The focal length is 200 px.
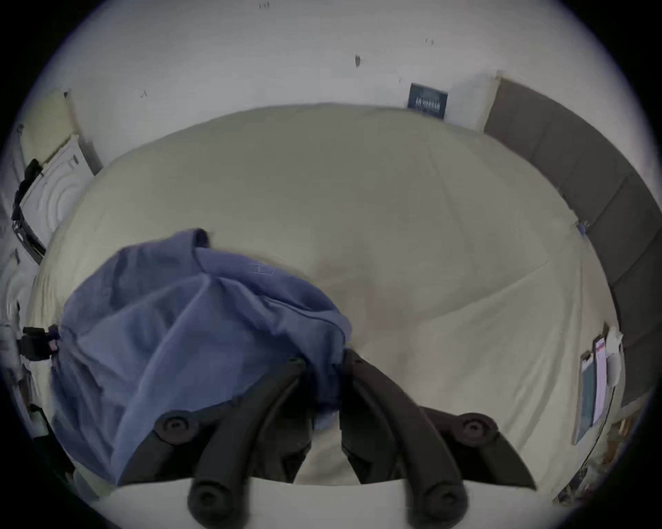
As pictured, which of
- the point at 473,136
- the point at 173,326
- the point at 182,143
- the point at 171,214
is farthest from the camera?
the point at 473,136

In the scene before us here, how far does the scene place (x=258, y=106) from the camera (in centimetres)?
58.4

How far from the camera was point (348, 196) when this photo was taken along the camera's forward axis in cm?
21.2

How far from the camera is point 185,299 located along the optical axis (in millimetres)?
133

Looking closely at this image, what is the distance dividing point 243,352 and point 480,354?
0.183m

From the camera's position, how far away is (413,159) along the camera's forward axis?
0.274 meters

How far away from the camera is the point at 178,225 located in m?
0.190

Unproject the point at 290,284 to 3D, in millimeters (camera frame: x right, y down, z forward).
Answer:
(-27, 13, 129)

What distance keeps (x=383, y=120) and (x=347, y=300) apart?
20.42 inches

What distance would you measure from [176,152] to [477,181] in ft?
2.276

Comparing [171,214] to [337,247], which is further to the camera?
[171,214]

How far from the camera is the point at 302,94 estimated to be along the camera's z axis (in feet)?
1.850

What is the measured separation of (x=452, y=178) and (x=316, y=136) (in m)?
0.257

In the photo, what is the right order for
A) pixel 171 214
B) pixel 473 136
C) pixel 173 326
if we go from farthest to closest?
pixel 473 136 > pixel 171 214 > pixel 173 326

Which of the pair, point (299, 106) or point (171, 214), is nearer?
point (171, 214)

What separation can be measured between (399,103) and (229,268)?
0.875 metres

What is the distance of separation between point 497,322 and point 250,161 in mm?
380

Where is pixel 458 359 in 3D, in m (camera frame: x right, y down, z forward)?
(0.098, 0.073, 0.119)

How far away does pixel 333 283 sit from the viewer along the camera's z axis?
0.154 meters

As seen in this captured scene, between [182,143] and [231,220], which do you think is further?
[182,143]

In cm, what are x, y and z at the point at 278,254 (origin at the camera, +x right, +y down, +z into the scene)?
(-4.6, -0.9, 16.8)

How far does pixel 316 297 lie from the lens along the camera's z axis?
12.8 centimetres

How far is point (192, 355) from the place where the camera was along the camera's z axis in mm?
113
